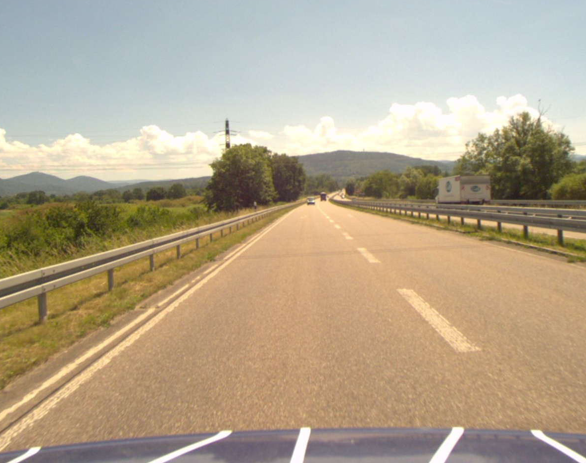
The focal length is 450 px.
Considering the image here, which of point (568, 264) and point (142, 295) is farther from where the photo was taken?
point (568, 264)

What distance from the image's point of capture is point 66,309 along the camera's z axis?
707cm

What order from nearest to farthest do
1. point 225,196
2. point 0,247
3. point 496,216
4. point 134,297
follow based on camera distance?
point 134,297
point 496,216
point 0,247
point 225,196

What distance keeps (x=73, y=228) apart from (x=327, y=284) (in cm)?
2441

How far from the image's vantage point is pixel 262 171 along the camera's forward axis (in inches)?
2269

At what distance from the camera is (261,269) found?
10.6m

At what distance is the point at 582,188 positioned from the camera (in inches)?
1871

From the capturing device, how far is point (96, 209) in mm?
28768

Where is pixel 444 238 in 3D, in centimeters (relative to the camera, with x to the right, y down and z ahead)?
(544, 24, 1606)

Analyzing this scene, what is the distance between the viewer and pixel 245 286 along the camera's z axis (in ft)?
28.7

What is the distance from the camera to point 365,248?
14085mm

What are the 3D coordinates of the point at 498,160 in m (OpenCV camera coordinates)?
(31.06, -10.84, 66.77)

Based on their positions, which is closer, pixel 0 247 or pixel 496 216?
pixel 496 216

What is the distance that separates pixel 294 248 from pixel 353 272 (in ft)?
17.0

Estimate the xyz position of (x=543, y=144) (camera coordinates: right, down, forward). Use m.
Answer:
(31.76, -11.00, 55.60)

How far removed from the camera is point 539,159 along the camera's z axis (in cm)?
5749

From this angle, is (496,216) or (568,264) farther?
(496,216)

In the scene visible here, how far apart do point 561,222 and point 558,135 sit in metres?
64.9

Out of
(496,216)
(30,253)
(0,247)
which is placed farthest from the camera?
(30,253)

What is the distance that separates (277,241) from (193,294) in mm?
9138

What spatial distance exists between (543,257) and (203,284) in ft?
26.7

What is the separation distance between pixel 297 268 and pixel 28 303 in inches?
238

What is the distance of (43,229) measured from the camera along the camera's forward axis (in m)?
25.4
